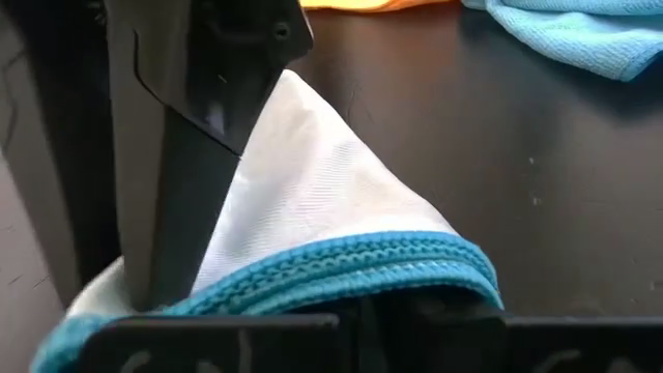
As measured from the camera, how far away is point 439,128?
18.3 cm

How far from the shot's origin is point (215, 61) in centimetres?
7.5

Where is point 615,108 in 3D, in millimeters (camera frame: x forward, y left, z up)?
(177, -150, 43)

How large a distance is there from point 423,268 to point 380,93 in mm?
166

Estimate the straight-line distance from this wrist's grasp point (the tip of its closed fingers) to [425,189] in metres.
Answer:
0.06

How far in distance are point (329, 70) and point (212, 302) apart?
212 mm

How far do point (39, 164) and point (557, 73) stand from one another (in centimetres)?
25.3

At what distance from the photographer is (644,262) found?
0.12 metres

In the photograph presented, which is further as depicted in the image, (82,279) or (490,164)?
(490,164)

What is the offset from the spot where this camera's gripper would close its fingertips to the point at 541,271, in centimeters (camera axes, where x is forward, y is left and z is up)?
(0.9, -6.3, -1.0)

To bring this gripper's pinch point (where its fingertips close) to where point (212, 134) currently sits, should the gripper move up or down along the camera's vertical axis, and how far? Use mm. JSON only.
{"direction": "up", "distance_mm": 31}

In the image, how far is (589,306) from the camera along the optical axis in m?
0.11

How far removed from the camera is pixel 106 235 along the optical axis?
72 millimetres

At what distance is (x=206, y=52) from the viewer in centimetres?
7.1

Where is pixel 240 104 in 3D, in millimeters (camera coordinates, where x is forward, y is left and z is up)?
(84, 23, 21)

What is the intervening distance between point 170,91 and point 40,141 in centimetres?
2.8

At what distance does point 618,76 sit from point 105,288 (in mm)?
249

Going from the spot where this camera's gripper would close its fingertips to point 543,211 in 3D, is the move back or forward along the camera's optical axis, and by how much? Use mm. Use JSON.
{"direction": "forward", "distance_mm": 27}

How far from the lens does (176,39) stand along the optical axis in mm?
65

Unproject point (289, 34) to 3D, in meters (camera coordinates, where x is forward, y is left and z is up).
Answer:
(0.088, 0.012, 0.041)

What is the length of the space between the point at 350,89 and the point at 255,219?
0.14 meters

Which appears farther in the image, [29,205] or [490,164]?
[490,164]

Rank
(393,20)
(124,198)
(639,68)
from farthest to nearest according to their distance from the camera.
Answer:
(393,20) > (639,68) > (124,198)

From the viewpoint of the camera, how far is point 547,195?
0.14 meters

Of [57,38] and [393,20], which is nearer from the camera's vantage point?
[57,38]

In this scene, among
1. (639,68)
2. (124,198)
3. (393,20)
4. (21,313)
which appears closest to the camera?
(124,198)

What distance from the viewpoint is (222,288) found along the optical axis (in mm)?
69
